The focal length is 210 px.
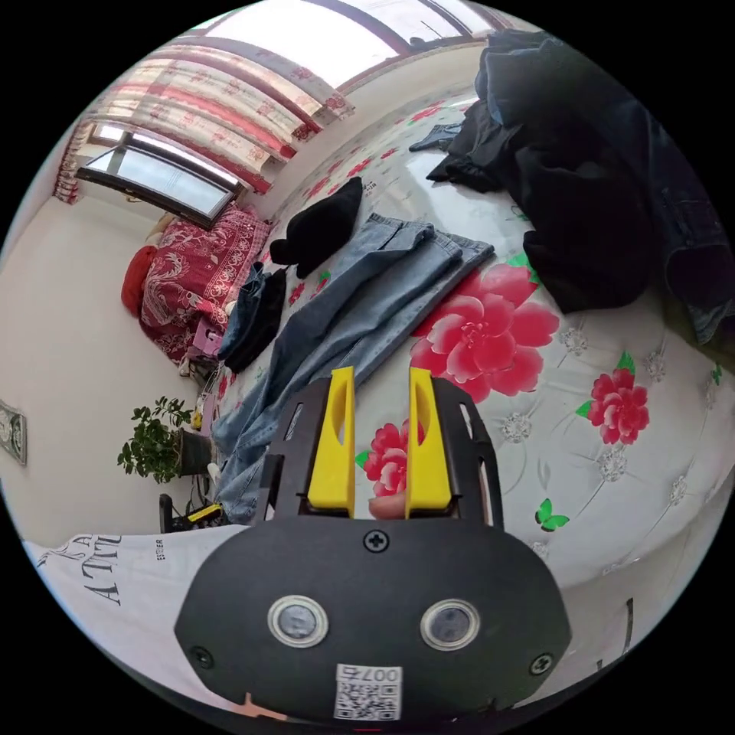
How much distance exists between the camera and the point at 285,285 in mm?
892

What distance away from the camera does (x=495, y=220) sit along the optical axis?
319 millimetres

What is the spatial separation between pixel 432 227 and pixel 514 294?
250 millimetres

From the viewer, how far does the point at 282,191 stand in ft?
5.05

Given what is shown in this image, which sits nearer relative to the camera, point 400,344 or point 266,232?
point 400,344

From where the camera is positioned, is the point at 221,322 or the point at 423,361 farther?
the point at 221,322

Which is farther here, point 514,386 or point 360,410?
point 360,410

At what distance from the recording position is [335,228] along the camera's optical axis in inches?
24.81

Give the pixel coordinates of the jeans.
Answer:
(344,321)

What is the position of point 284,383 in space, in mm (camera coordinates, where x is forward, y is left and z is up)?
(567, 219, -25)

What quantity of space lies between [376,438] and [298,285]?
2.265 feet

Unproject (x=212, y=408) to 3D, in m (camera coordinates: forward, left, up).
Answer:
(1.245, 1.034, -0.229)

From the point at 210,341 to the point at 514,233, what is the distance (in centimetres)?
174.4

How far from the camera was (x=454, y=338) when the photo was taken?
12.96 inches

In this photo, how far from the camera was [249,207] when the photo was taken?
63.06 inches

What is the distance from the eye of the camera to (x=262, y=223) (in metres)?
1.67

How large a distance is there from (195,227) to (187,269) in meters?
0.49

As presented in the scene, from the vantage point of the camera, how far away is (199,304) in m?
1.18
